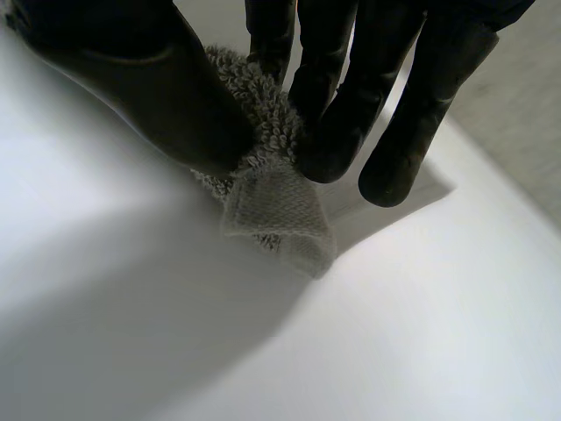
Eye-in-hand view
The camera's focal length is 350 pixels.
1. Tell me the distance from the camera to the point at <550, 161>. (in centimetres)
56.6 centimeters
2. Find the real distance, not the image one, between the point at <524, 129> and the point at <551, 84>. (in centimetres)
7.4 centimeters
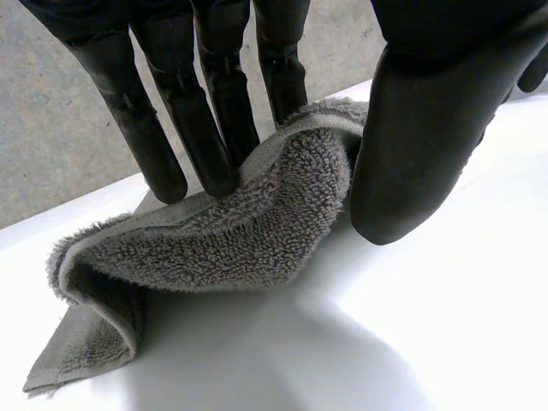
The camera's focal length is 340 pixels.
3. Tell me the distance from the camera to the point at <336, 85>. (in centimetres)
80.8 centimeters
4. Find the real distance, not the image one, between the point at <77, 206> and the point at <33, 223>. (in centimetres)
6.8 centimeters
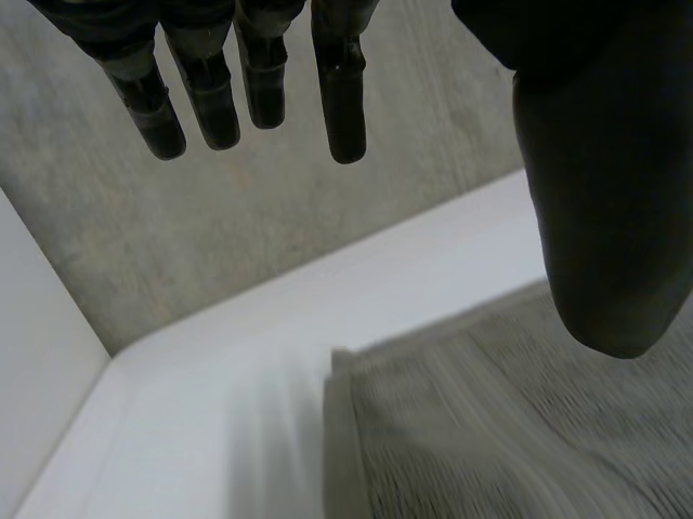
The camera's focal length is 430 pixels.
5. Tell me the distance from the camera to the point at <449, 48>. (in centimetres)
60.1 centimeters
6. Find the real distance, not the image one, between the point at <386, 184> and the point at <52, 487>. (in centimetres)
50.9 centimeters
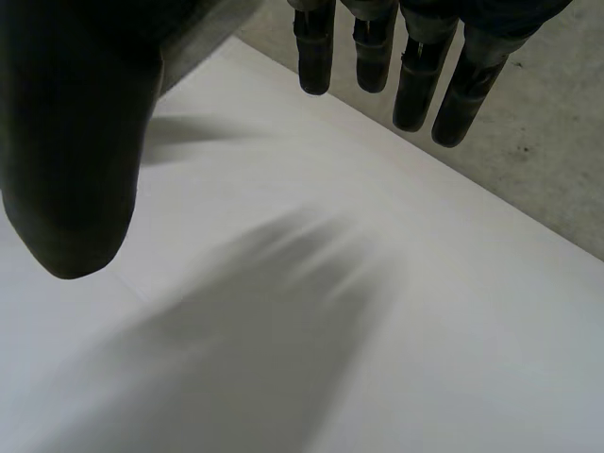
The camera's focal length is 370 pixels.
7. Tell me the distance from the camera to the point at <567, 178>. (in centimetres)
51.9 centimeters
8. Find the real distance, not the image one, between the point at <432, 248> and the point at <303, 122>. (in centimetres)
26.4 centimeters
